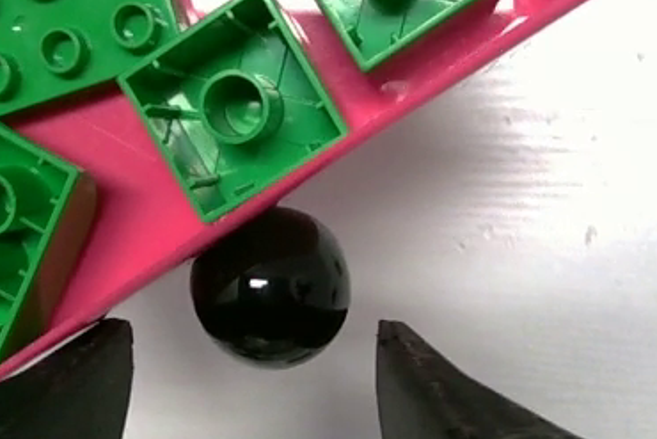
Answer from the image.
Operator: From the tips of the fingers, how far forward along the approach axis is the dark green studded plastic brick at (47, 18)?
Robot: ~0.046 m
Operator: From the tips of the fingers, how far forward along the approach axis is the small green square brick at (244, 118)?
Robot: ~0.023 m
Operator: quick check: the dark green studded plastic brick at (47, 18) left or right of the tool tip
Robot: left
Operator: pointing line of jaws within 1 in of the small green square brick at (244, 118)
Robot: no
